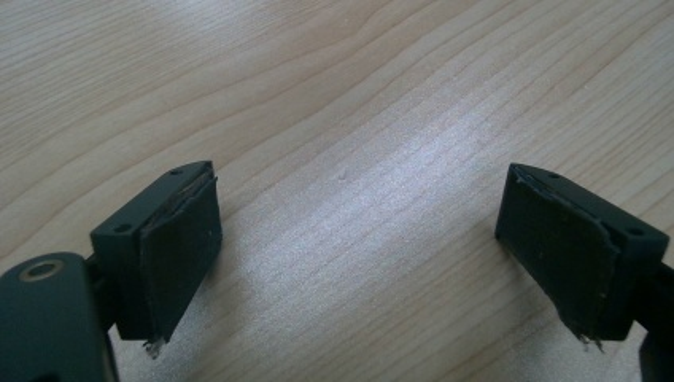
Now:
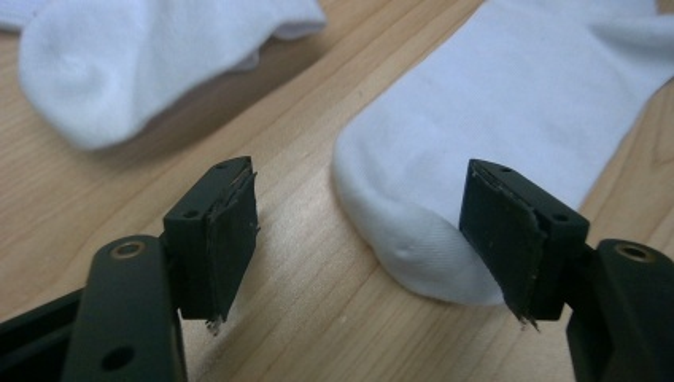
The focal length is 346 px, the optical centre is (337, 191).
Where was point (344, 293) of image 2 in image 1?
[580, 78]
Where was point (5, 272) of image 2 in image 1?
[313, 25]
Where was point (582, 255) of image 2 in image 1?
on the gripper
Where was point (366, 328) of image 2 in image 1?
[602, 104]
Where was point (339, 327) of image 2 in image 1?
[579, 99]
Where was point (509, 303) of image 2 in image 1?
on the gripper
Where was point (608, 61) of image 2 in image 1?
out of view
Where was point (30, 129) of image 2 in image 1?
out of view
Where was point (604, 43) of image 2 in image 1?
out of view
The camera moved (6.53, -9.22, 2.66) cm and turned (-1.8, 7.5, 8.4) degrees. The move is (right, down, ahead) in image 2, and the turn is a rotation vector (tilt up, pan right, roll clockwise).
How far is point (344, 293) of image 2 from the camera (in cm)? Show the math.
In image 1: (580, 78)
Lens distortion: small
With the camera's turn undone = (580, 78) rotated by (1.8, -7.5, -8.4) degrees = (502, 46)
Disparity in y = 46 - 293 = -247 px
Pixels from centre = 46 - 191 = -145 px
Depth = (focal length * move down - pixels from centre * move ahead) / disparity = (346 * (-9.22) - (-145) * 2.66) / (-247) = (-3190.12 - (-385.7)) / (-247) = -2804.42 / (-247) = 11.4 cm
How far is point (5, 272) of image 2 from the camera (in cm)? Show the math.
In image 1: (313, 25)
Lens distortion: small
With the camera's turn undone = (313, 25) rotated by (1.8, -7.5, -8.4) degrees = (240, 16)
Disparity in y = 16 - 272 = -256 px
Pixels from centre = 16 - 191 = -175 px
Depth = (focal length * move down - pixels from centre * move ahead) / disparity = (346 * (-9.22) - (-175) * 2.66) / (-256) = (-3190.12 - (-465.5)) / (-256) = -2724.62 / (-256) = 10.6 cm
